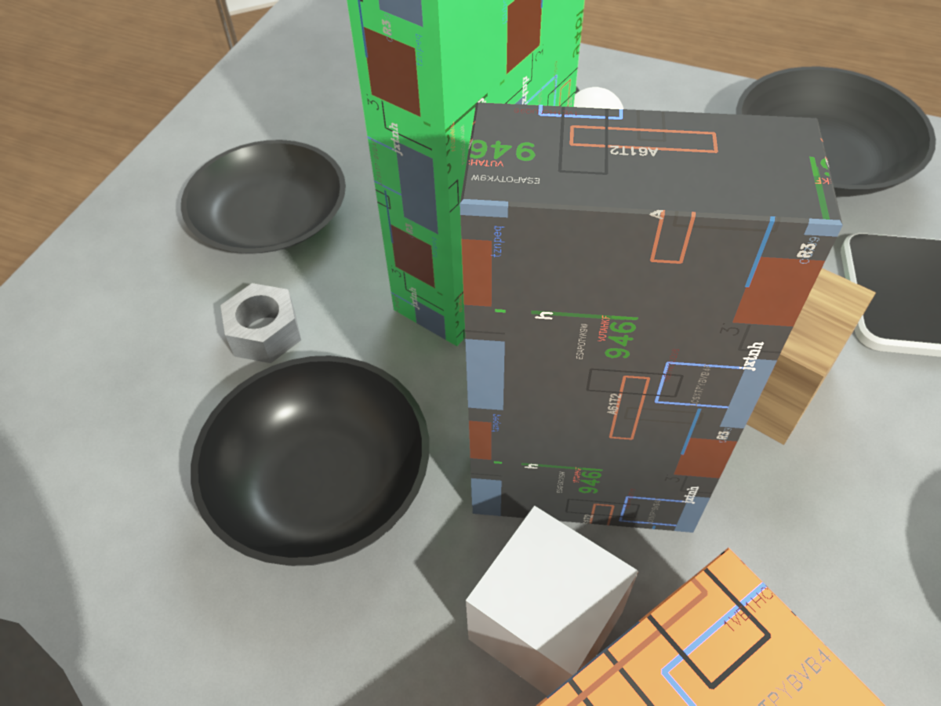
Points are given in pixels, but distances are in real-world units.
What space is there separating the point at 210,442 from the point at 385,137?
0.141 metres

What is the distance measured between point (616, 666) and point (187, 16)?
195.7 cm

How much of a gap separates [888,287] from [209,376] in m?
0.326

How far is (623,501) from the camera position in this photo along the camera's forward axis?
31.1cm

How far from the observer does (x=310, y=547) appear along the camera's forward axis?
0.317m

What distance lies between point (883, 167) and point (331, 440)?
33.2 cm

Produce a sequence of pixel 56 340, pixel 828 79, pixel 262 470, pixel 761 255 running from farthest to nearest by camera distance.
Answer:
pixel 828 79 > pixel 56 340 > pixel 262 470 > pixel 761 255

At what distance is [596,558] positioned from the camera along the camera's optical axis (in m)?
0.278

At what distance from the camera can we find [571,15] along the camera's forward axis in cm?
32.0

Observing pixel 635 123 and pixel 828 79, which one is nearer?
pixel 635 123

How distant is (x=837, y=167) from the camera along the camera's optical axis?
44.8cm

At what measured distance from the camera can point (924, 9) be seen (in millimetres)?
1810

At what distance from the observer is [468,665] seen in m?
0.298

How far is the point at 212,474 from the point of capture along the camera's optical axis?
32.7cm

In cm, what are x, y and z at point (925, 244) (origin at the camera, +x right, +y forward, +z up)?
(22.8, 40.7, 5.5)

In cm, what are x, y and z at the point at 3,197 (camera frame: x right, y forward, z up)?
(-86.6, 150.4, 28.9)

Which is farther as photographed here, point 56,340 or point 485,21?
point 56,340

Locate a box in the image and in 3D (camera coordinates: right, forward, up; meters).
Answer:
(629,300), at (0.042, 0.217, 0.014)
